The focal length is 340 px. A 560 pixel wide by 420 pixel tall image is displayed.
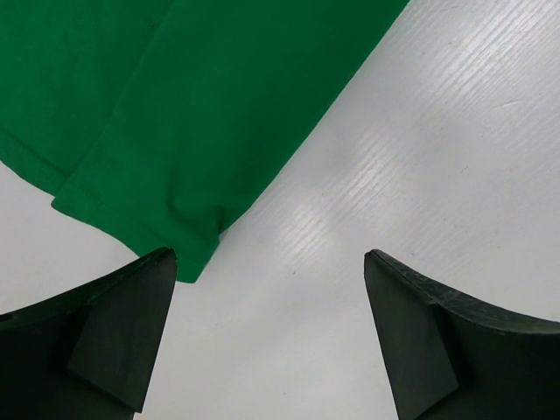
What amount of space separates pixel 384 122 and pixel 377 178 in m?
0.034

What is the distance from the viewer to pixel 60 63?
0.193m

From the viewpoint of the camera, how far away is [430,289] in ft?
0.310

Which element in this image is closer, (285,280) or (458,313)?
(458,313)

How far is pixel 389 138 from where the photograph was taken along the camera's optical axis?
0.202 meters

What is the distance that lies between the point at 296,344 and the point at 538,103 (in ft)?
0.743

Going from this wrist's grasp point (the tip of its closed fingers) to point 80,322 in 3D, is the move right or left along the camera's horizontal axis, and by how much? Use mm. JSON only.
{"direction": "left", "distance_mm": 42}

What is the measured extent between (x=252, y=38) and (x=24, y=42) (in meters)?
0.129

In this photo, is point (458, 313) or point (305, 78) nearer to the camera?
point (458, 313)

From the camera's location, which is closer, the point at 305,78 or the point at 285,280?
the point at 305,78

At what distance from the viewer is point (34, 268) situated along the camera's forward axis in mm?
256

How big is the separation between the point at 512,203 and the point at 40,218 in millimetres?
316

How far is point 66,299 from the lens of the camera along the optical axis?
8.8 centimetres

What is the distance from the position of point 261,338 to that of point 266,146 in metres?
0.154

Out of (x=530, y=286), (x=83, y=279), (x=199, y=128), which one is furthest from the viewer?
(x=83, y=279)

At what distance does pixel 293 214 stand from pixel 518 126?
0.141m

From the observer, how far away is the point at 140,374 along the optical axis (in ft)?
0.373

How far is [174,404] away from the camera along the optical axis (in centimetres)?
30.9

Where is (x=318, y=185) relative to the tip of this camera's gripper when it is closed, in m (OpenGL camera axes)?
(0.029, 0.035, -0.067)

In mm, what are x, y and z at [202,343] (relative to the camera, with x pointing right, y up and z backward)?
(-65, -104, -276)

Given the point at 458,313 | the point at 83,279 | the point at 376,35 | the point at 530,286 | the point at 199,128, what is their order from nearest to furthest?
the point at 458,313 → the point at 376,35 → the point at 199,128 → the point at 530,286 → the point at 83,279

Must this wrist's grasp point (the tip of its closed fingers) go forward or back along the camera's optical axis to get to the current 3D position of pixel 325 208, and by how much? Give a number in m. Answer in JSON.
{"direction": "forward", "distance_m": 0.073}

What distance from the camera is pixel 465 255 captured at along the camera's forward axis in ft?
0.754

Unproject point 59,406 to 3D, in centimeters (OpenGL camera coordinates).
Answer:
(-4.9, -4.2, -7.5)

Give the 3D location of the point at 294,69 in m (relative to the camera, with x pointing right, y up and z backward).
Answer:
(0.007, 0.079, -0.186)

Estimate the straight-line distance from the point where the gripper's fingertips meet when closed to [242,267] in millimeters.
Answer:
100

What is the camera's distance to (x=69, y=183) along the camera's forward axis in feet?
0.699
